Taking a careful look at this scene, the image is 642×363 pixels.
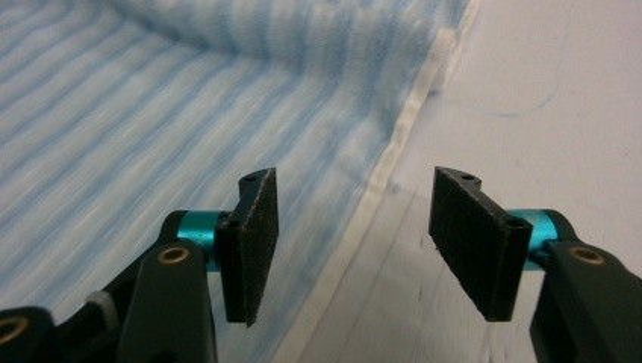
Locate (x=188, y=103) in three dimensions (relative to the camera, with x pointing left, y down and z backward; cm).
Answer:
(6.4, -3.8, -15.9)

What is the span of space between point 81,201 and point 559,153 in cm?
20.3

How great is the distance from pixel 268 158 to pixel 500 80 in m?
0.13

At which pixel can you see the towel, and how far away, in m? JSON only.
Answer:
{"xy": [152, 114], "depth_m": 0.155}

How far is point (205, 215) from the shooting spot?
0.08 metres

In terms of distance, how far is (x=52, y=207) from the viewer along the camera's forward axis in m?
0.13

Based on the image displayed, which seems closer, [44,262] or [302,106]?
[44,262]

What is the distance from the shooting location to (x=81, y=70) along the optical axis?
171mm

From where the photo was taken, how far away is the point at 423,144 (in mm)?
147

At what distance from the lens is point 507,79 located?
171mm

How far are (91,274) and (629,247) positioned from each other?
0.20 metres

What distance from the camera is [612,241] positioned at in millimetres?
123

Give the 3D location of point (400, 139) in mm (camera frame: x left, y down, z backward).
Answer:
(-36, -19, -149)

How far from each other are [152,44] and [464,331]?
20.4 centimetres

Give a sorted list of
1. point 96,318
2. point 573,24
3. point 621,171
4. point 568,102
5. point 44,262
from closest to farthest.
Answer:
point 96,318, point 44,262, point 621,171, point 568,102, point 573,24

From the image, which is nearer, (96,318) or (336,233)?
(96,318)

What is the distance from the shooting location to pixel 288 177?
5.38 inches

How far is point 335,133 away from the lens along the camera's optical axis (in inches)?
5.89
